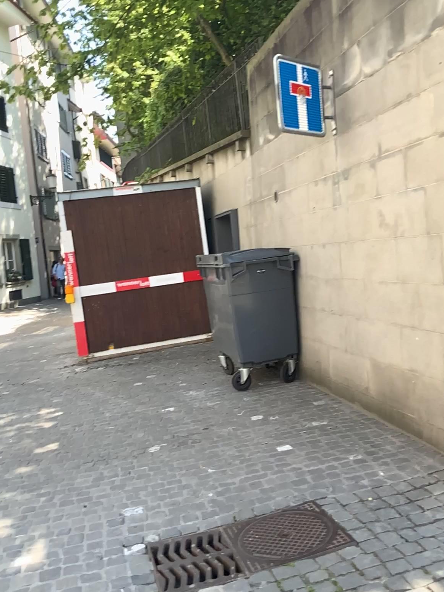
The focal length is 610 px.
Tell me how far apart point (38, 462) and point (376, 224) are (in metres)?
2.92

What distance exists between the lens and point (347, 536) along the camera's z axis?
287 cm

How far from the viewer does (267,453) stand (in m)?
4.07

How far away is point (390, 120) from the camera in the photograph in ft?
12.9

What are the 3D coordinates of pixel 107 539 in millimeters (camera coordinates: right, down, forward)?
(-583, 1236, 3177)

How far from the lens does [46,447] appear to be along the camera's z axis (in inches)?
184

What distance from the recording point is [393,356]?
419cm

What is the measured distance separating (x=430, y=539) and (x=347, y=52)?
11.2 feet

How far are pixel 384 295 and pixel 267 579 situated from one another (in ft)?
7.28

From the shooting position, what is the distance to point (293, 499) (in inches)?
132

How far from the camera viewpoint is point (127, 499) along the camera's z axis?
11.9ft

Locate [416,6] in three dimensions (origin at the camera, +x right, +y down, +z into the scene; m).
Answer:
(1.15, -1.72, 3.52)

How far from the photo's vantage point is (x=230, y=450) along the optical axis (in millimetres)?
4222

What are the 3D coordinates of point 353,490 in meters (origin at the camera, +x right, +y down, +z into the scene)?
(0.72, 1.06, 3.35)

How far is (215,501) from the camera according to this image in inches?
136
